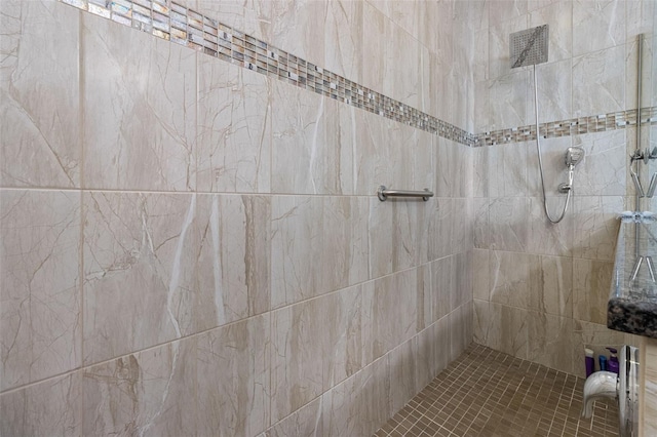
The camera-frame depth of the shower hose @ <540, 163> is 2.234 metres.
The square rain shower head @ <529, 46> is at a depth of 2.128 metres.
